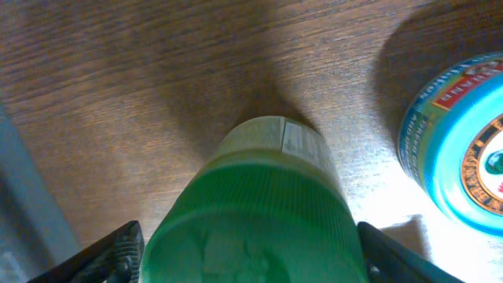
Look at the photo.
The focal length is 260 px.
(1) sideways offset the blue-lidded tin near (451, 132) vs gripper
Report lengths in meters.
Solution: 0.075 m right.
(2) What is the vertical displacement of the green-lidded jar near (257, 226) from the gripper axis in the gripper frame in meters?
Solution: 0.026 m up.
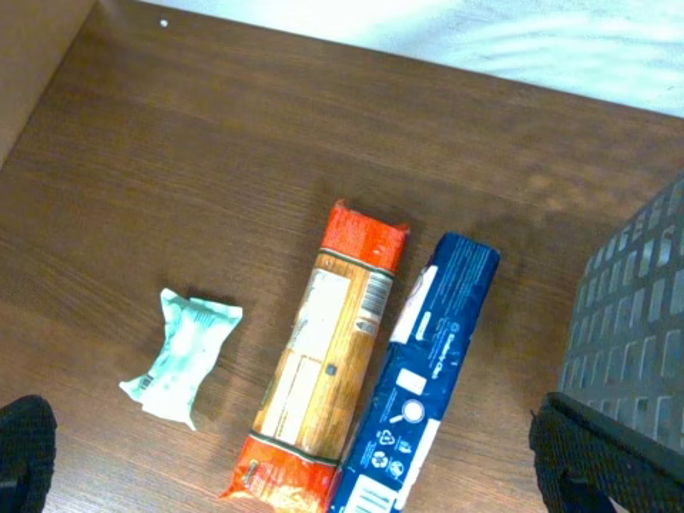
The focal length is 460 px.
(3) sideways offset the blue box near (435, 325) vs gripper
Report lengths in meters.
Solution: 0.104 m right.
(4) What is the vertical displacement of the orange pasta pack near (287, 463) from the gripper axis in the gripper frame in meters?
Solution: 0.264 m down.
